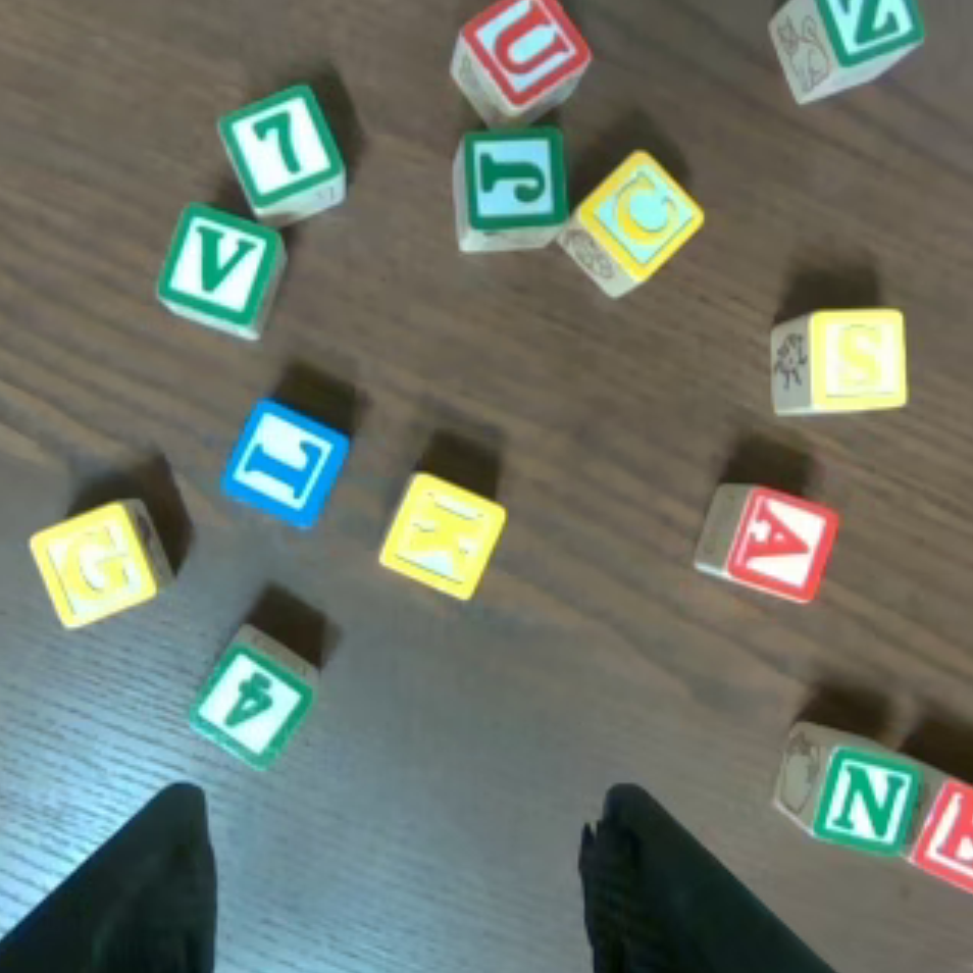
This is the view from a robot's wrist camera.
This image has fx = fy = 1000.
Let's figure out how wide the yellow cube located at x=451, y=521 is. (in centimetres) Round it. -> about 3 centimetres
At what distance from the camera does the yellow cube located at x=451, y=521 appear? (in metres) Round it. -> about 0.30 metres
